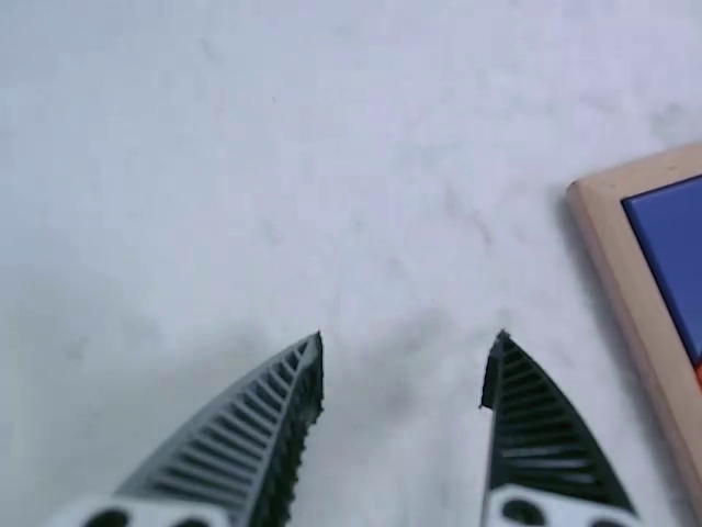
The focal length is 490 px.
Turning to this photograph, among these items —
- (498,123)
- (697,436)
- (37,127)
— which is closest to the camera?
(697,436)

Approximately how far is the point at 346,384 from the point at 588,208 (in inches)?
3.53

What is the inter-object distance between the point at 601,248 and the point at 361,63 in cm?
10.1

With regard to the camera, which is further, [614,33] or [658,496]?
[614,33]

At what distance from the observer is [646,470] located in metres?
0.14

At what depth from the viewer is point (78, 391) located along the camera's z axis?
0.547 feet

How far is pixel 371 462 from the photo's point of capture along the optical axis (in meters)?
0.15

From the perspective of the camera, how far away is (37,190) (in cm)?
18.5

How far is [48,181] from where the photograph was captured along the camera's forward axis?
0.18 m

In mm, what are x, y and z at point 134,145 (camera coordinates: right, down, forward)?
(-80, -44, 183)

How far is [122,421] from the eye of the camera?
0.532 ft

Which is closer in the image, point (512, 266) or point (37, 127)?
point (512, 266)

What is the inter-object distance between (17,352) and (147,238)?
0.199 feet

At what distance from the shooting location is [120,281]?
17.2cm

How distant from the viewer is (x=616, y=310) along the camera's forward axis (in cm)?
14.4

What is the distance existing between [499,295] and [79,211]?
0.491ft

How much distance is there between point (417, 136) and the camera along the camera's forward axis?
0.17 metres

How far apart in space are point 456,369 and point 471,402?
1.0 cm

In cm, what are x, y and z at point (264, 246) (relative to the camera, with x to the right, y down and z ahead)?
(-2.9, -0.7, 16.7)

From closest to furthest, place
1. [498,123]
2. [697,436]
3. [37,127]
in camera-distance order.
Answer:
[697,436]
[498,123]
[37,127]

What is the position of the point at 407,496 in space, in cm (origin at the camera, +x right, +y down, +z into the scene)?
(1.6, 6.7, 14.5)

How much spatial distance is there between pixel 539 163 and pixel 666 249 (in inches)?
1.75

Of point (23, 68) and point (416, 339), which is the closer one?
point (416, 339)
